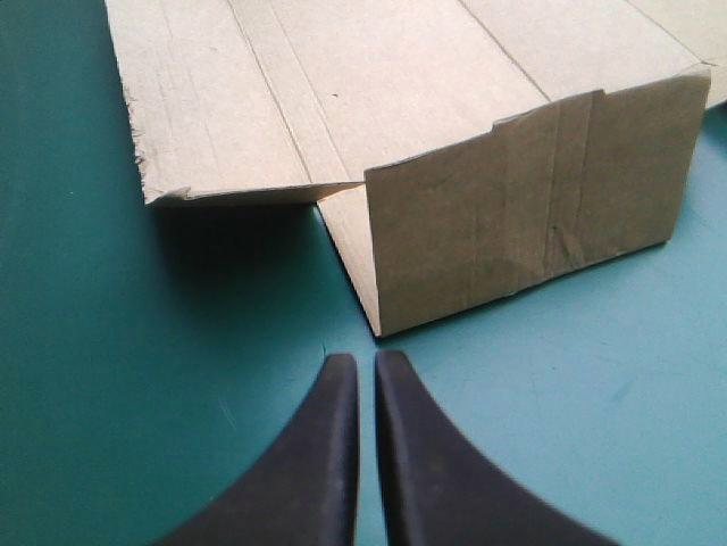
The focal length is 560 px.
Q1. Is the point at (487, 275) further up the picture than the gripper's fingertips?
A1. yes

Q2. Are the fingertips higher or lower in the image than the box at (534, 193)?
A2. lower

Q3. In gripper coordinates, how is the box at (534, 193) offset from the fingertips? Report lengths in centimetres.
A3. right 8.0 centimeters, up 0.2 centimeters, forward 14.9 centimeters

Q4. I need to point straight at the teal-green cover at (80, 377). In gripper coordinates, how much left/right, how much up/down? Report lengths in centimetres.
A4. left 13.9 centimeters, down 8.9 centimeters

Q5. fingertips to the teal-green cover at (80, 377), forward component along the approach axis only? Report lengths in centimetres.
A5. 14.1 centimeters

